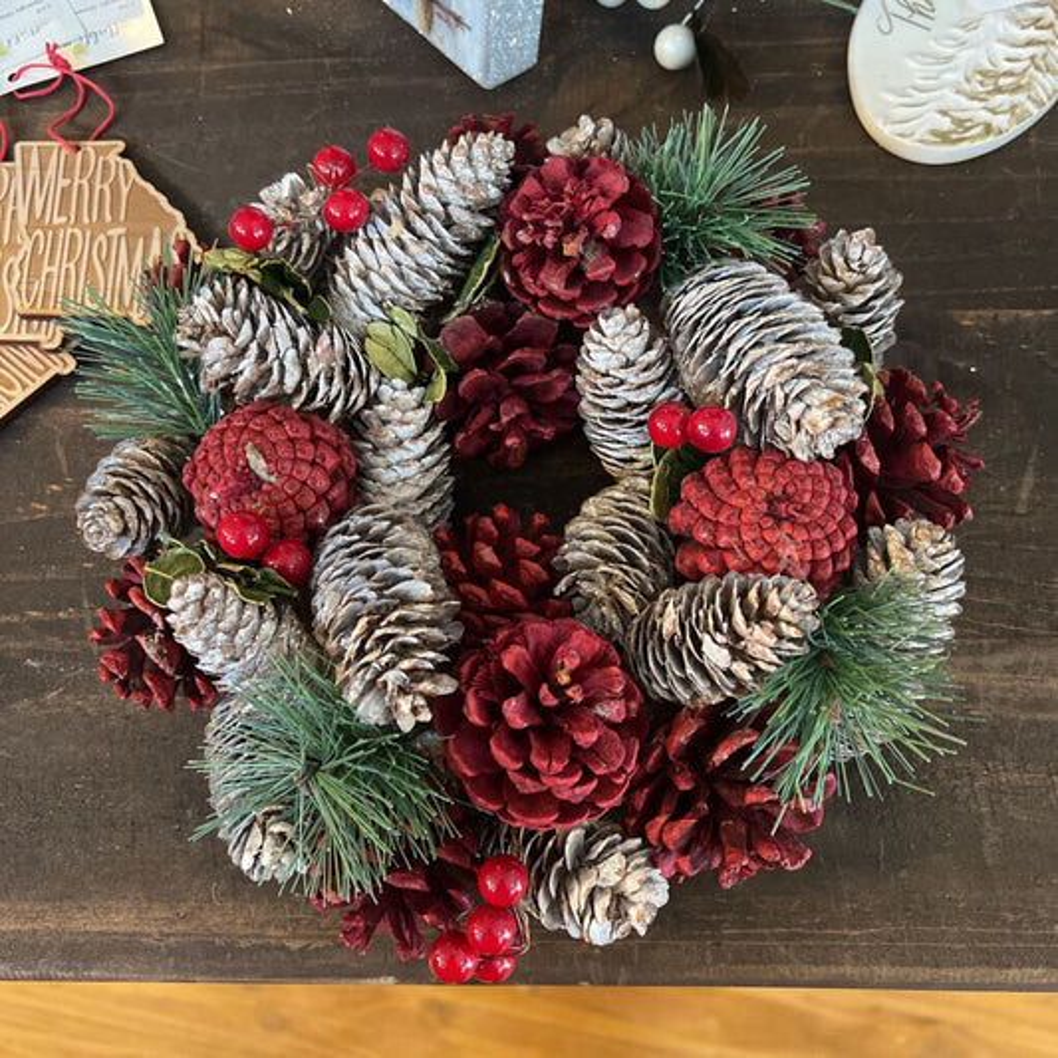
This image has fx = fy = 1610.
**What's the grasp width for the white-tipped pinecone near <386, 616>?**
My estimate is 39 mm.

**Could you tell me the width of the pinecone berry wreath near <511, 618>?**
Somewhere near 247 mm.

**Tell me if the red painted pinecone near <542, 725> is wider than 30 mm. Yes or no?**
Yes

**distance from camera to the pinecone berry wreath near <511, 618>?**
Approximately 465 mm.

